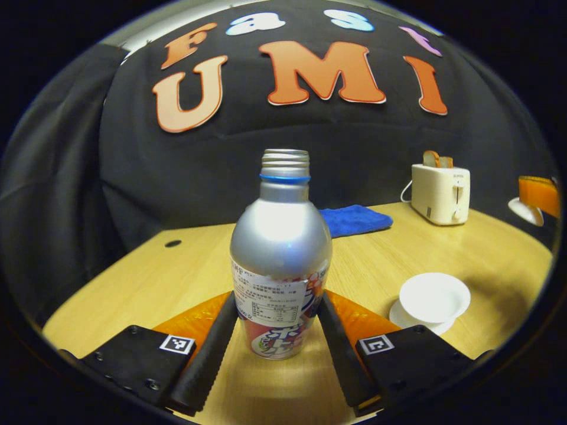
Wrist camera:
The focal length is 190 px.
Checking the point at <361, 189> against the point at <367, 117>, the one with less depth is the point at <367, 117>.
For the point at <224, 195> versus the point at <330, 336>, the deeper object is the point at <224, 195>.
Measured from the camera, the point at <221, 320> is 0.090 meters away.
Measured from the camera, the point at <111, 204> is 0.480 meters away.
The point at <428, 233> lies at roughly 0.316 meters from the camera.
